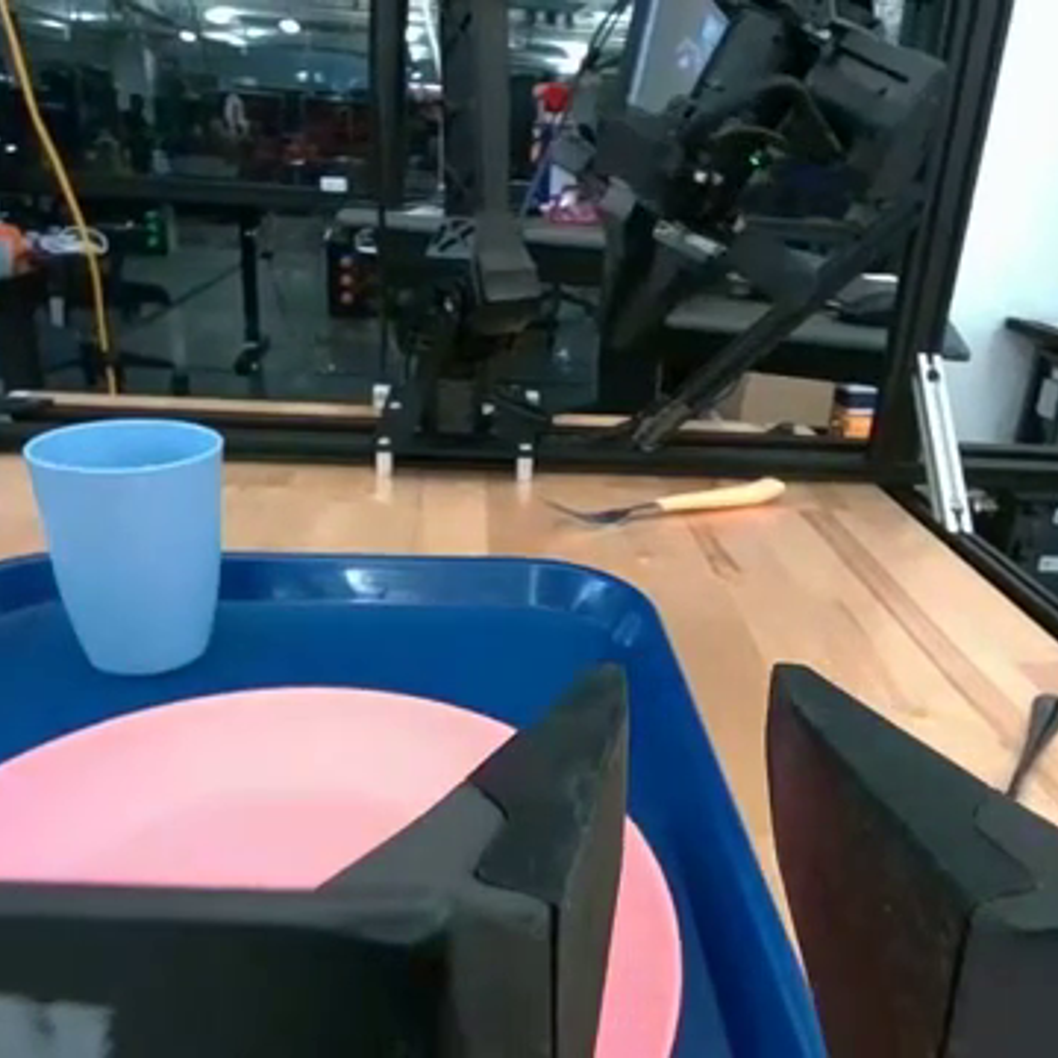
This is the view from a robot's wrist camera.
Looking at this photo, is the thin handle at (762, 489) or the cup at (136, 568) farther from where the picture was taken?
thin handle
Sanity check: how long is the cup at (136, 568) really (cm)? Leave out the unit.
12.0
